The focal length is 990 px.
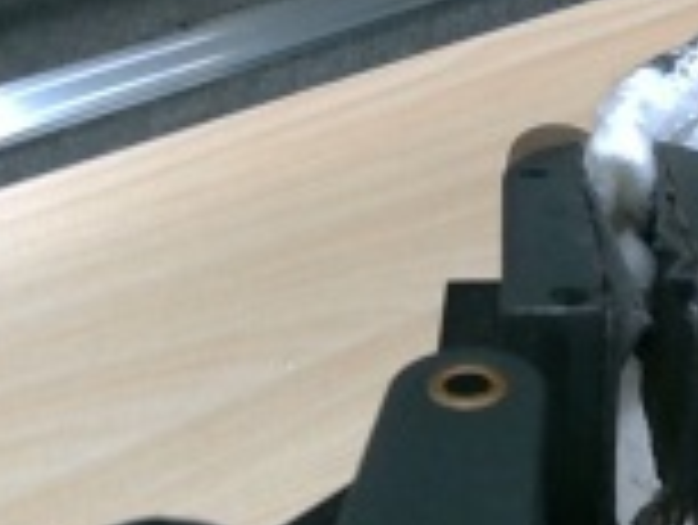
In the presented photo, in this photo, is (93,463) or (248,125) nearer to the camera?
(93,463)

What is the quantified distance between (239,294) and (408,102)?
117 mm

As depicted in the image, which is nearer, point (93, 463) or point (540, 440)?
point (540, 440)

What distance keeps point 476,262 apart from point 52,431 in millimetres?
156

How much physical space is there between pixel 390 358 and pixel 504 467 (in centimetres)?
30.0

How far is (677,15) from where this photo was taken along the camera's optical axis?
0.473 meters

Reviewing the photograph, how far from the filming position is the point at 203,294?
0.375 meters

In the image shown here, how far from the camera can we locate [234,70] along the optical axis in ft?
4.104

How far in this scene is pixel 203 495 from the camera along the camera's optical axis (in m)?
0.333

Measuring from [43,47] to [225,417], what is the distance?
102.0 centimetres

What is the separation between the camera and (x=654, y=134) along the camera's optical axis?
0.111 metres

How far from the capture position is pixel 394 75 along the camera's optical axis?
44.0 cm

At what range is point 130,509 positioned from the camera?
13.03 inches

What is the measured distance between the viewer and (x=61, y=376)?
0.355 m

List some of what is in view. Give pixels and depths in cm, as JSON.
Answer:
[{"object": "table", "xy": [29, 312], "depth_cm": 36.8}]

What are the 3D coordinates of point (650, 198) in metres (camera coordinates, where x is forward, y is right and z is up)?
(0.103, 0.032, 0.007)

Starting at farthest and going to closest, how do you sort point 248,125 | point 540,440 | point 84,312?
1. point 248,125
2. point 84,312
3. point 540,440

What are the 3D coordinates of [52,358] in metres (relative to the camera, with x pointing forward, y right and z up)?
(0.359, -0.096, -0.030)
